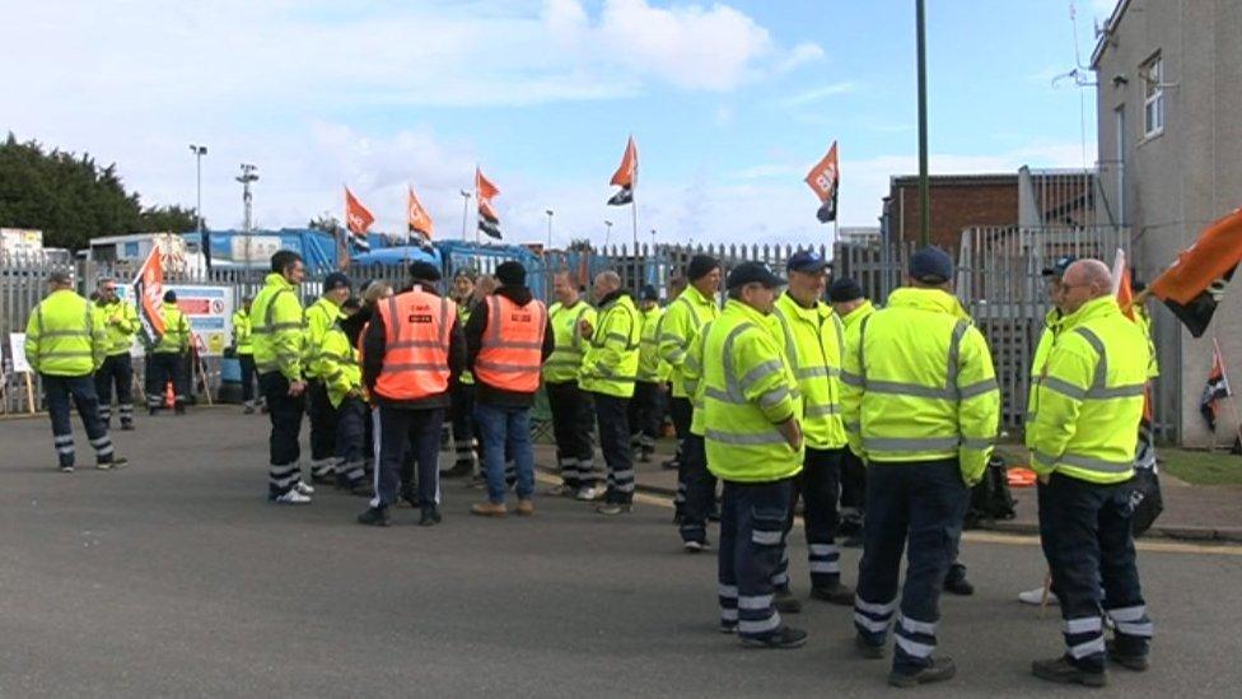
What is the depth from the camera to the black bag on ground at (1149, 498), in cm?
685.5
